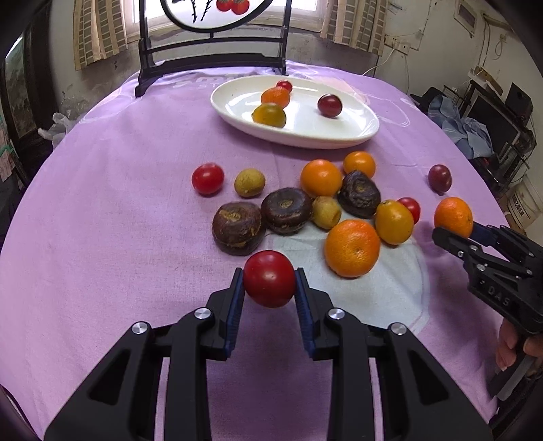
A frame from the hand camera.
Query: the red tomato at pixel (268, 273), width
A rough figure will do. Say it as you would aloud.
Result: twenty-eight millimetres
